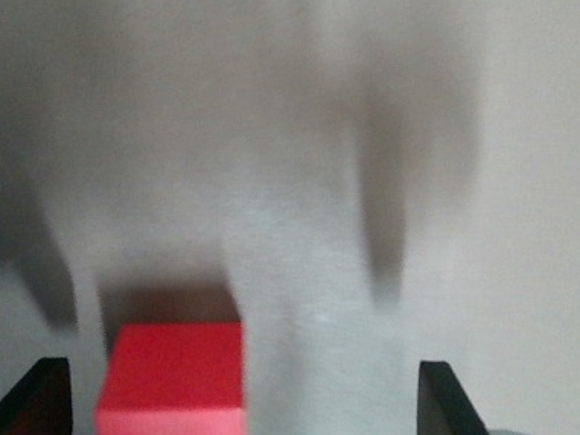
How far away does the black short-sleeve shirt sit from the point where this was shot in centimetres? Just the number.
no black short-sleeve shirt in this image

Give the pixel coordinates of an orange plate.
not in this picture

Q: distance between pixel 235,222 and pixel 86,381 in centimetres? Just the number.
6.9

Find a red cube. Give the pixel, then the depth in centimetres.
172,420, 13.6 centimeters

